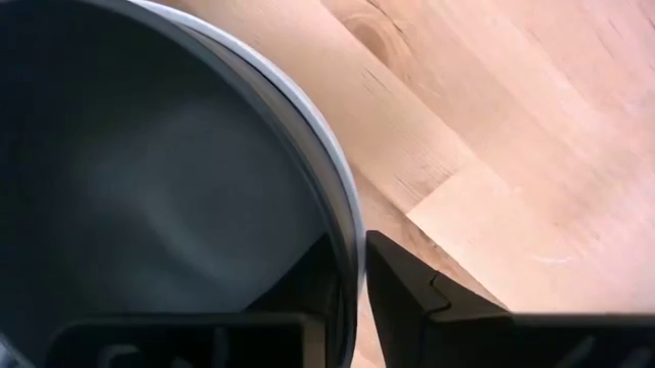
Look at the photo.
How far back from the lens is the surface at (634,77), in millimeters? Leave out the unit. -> 139
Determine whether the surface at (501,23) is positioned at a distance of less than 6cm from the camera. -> Nope.
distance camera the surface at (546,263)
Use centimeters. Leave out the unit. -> 18.0
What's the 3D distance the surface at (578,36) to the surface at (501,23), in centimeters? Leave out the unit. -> 3.1
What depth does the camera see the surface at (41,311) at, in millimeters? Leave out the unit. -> 120
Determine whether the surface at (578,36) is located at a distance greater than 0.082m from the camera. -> Yep.
